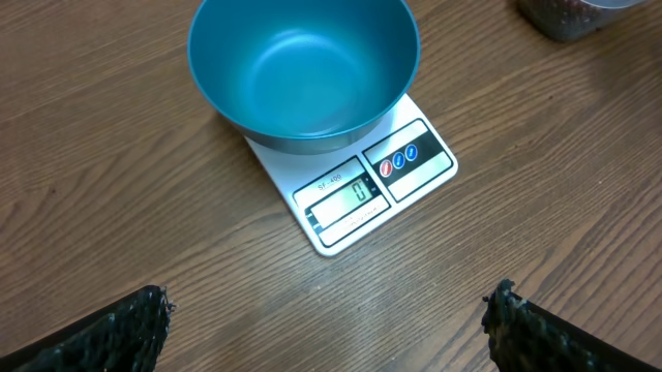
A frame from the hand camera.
The blue bowl at x=304, y=63 right of the gripper? True or false?
False.
How far is the white scale at x=350, y=186 from my fingertips (cm)? A rough figure will do.
About 20 cm.
teleop check: sideways distance from claw to the red button at x=387, y=166 (cm)? A rough figure will do.
5 cm right.
The blue bowl at x=304, y=63: how far in front of the fingers, along the direction the hand points (cm)? A rough figure will do.
About 25 cm.
For the hand to aim right at the blue bowl at x=304, y=63, up or down according to its camera?
Up.
